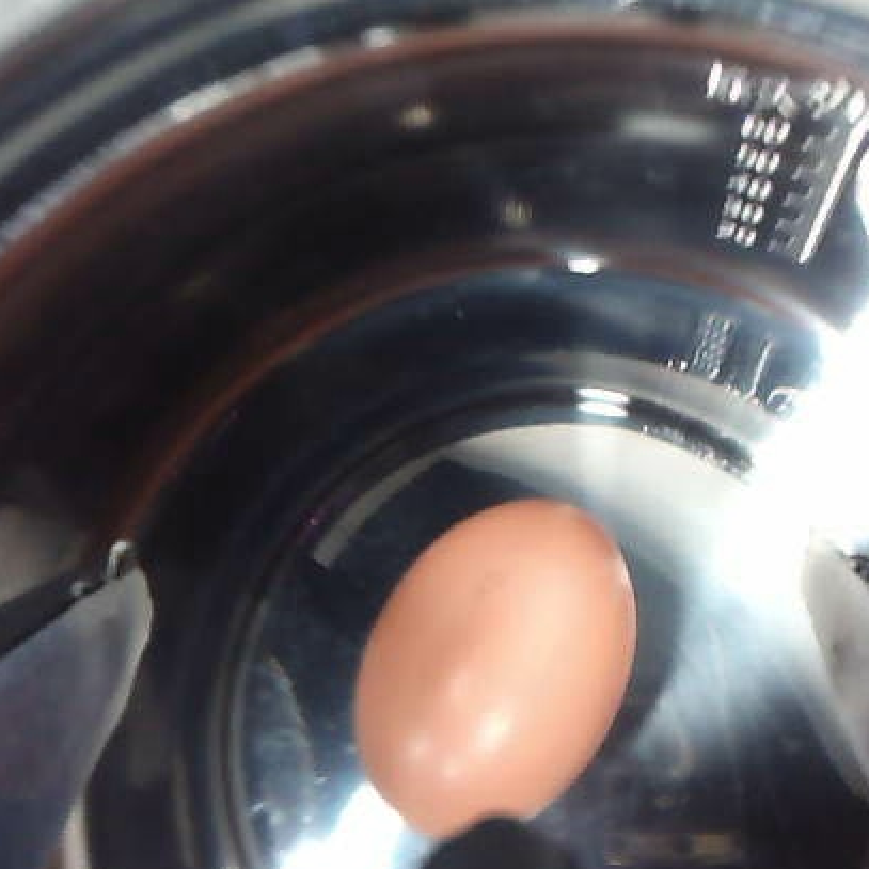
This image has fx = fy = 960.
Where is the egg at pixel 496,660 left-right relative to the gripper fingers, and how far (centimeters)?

right by 0.2

